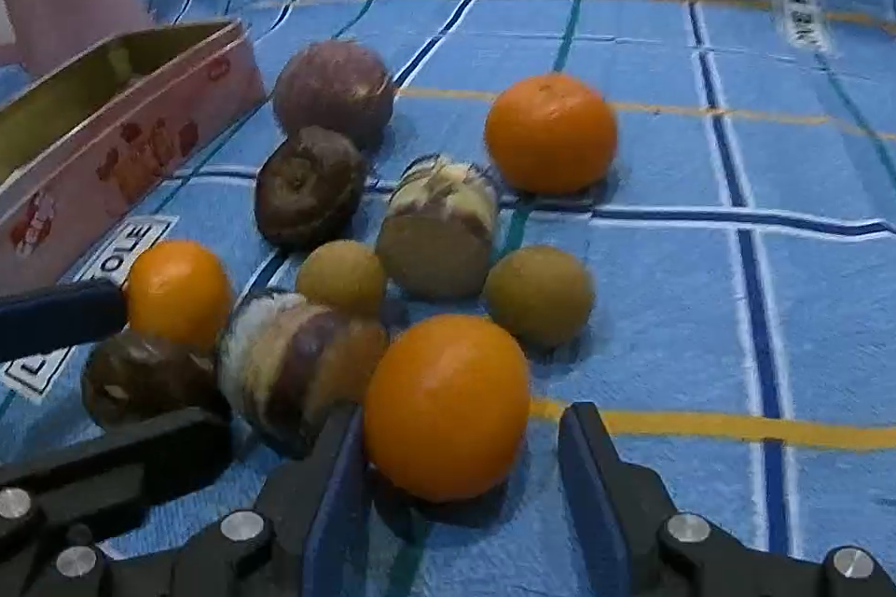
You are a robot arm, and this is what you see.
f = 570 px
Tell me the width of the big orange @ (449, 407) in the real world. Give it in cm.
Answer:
Somewhere near 3.3 cm.
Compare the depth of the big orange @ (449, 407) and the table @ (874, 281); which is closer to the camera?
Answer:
I'd say the big orange.
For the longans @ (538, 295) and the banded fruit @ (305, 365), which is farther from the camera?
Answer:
That's the longans.
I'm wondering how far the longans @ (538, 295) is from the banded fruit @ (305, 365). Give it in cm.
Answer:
Looks like 5.9 cm.
